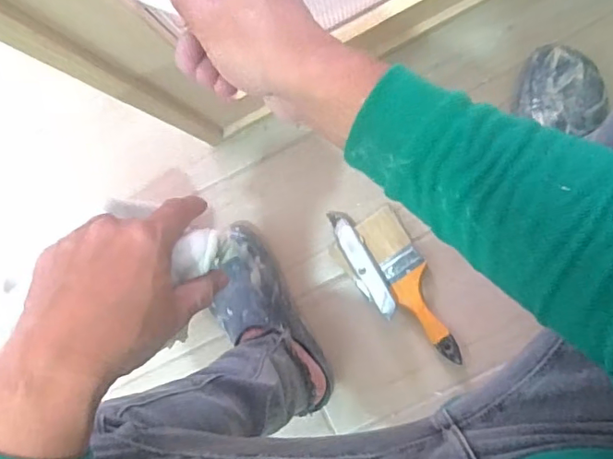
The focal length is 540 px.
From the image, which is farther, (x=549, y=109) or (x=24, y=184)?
(x=24, y=184)

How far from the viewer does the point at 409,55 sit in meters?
0.748

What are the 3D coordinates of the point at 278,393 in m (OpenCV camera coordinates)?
(-0.032, 0.189, 0.626)

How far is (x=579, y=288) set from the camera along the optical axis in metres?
0.269

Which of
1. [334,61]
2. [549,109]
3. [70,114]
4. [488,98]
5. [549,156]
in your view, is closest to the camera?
[549,156]

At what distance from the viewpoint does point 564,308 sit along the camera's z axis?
0.281 meters

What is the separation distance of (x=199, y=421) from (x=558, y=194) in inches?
14.62

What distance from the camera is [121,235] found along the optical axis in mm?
328

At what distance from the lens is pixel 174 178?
81.6 centimetres

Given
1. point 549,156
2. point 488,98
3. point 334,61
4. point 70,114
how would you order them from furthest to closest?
point 70,114
point 488,98
point 334,61
point 549,156

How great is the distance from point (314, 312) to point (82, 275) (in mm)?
499

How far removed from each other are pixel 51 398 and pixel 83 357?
0.024 metres

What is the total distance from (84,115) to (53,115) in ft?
0.159

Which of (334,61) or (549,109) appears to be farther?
(549,109)

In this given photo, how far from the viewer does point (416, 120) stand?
286 millimetres

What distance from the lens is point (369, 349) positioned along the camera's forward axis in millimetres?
774

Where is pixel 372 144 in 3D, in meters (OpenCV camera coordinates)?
(0.037, -0.048, 0.307)

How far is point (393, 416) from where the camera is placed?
773 mm

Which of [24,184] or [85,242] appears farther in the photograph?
[24,184]

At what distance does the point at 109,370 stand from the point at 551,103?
615 mm

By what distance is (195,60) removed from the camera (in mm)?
370

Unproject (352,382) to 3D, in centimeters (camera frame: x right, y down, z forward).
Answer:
(6.5, 21.9, 77.8)

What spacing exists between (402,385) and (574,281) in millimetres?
540
